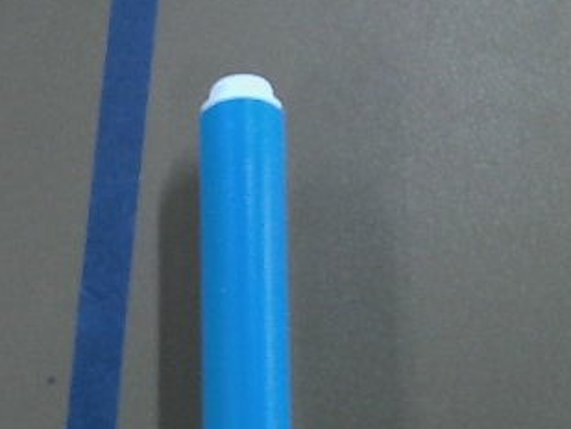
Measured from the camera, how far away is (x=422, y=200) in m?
0.183

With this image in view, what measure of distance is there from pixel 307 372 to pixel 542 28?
90mm

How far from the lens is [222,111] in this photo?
0.482 feet

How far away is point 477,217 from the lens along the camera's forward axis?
0.183 m

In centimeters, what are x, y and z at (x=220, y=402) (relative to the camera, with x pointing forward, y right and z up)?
(13.9, -1.1, -3.1)

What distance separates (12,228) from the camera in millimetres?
173

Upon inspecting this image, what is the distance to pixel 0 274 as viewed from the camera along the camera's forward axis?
0.170m

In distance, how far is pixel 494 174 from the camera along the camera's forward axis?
0.186 metres

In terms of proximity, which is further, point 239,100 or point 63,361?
point 63,361

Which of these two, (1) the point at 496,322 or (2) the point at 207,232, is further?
(1) the point at 496,322

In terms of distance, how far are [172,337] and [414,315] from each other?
4.9 cm

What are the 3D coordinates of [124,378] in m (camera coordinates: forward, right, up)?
(0.168, -0.032, -0.033)

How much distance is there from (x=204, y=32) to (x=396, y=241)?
0.199 feet

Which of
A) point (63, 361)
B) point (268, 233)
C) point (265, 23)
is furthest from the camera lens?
point (265, 23)

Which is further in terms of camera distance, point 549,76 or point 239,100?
point 549,76

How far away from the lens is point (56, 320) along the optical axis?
0.169 metres

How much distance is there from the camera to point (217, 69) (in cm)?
18.6

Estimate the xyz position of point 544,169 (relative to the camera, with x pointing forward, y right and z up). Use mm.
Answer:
(187, 53, 9)

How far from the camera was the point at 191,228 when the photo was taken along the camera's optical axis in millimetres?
176

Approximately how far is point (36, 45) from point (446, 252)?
9.7 centimetres

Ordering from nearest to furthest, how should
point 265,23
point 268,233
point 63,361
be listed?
point 268,233 < point 63,361 < point 265,23

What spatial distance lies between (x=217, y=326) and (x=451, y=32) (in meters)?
0.090
